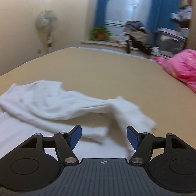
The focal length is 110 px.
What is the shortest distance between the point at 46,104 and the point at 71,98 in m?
0.088

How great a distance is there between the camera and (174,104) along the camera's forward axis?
1.502 ft

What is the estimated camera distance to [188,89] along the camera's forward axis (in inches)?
26.60

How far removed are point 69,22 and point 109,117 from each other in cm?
210.9

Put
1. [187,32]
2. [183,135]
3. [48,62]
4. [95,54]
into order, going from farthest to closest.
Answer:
[187,32]
[95,54]
[48,62]
[183,135]

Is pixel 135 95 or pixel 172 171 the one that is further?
pixel 135 95

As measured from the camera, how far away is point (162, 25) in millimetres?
1800

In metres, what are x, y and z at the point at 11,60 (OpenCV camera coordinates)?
(-1.357, -0.597, 1.308)

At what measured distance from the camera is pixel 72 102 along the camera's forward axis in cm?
33.6

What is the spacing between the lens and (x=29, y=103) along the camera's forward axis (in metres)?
0.322

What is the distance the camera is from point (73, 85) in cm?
50.3

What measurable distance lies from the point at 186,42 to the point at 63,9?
92.37 inches

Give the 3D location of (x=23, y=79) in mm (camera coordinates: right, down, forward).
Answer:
(-416, -109, 528)

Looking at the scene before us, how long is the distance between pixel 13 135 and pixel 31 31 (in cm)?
200.1

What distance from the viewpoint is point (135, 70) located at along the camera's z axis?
0.800 meters

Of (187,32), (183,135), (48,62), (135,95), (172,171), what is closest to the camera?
(172,171)

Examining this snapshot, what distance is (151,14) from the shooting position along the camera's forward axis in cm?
173.6

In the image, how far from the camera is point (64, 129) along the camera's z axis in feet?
0.833

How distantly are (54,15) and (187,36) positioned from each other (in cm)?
239.4

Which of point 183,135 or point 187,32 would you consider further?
point 187,32

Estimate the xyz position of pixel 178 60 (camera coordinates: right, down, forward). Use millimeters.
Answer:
(754, -370, 835)

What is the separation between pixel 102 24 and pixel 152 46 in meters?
1.159

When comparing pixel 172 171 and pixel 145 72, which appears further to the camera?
pixel 145 72
